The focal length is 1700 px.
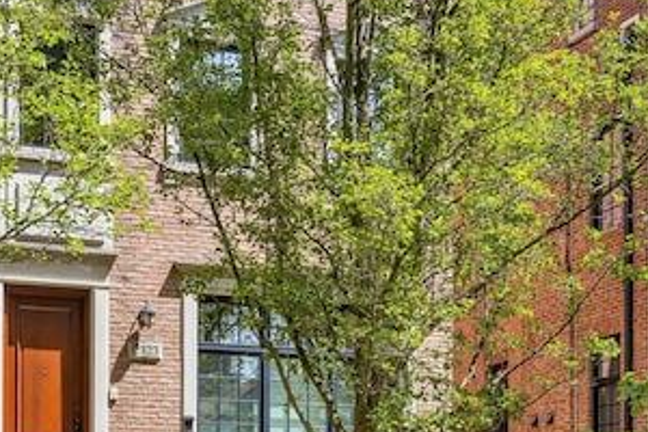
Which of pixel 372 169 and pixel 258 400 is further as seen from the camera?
pixel 258 400

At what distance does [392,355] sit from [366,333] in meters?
0.31

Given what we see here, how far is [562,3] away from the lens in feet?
41.9

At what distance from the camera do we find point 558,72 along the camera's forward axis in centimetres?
1220

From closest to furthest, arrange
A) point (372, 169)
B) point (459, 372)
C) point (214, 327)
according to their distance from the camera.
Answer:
point (372, 169), point (214, 327), point (459, 372)

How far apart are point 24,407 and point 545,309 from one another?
8.17m

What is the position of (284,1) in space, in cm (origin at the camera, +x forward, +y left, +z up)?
(1305, 31, 165)

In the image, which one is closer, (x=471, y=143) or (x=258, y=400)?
(x=471, y=143)

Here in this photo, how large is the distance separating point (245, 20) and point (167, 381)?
21.9ft

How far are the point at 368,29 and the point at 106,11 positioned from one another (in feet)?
6.61

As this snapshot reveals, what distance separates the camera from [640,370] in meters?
22.4

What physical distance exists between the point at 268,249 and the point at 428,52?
1.96 meters

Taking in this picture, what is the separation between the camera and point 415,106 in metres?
12.1

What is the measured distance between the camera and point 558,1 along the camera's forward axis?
12.8m

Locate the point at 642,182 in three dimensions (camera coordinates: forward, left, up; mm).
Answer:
(13474, -2478, 263)

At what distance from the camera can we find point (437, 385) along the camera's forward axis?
12.6 meters

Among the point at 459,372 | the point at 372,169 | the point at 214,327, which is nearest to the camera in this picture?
the point at 372,169

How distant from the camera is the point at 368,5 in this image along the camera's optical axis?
506 inches

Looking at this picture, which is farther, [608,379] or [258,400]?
[608,379]

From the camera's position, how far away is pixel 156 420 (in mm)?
18205

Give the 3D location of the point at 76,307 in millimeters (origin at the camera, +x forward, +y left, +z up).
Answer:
(18069, 2649, -987)

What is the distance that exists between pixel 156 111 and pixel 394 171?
195cm

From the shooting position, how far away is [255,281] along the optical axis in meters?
12.8
